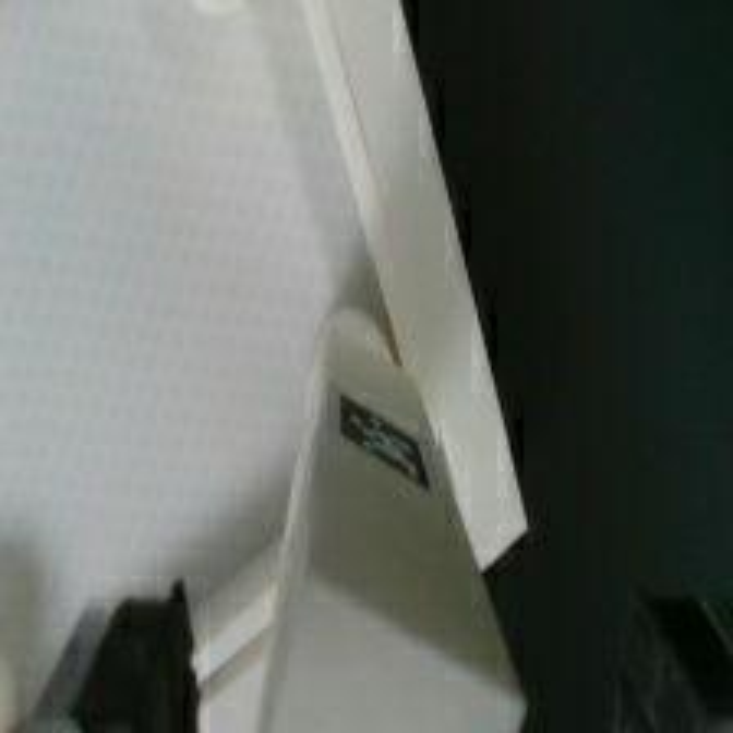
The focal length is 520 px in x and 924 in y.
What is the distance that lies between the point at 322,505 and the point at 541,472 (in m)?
0.16

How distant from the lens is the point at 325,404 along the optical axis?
0.12 meters

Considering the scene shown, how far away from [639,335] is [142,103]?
197mm

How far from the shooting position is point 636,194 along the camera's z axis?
0.20 metres

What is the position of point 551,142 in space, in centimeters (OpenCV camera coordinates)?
(6.9, -4.7, 19.8)

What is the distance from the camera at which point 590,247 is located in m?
0.20

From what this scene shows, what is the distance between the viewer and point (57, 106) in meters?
0.18

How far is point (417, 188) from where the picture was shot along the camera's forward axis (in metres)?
0.17

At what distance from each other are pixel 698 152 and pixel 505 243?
79 mm

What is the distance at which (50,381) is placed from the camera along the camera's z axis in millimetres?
192

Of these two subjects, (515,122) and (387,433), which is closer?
(387,433)

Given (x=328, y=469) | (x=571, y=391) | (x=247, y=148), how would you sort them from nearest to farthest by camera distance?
(x=328, y=469)
(x=247, y=148)
(x=571, y=391)

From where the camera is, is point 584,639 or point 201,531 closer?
point 201,531

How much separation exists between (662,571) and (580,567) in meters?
0.04

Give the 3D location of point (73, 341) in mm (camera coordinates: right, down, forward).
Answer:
(-110, -4, 191)

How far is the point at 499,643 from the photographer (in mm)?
75

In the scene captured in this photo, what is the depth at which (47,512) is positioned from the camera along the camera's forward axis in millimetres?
198

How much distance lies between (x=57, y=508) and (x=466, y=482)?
155 mm

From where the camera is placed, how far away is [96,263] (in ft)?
0.62

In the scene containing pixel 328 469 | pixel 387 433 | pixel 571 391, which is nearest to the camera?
pixel 328 469

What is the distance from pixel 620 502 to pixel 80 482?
8.54 inches

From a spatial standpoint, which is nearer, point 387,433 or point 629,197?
point 387,433

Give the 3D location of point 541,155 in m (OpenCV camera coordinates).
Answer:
(0.065, -0.044, 0.198)
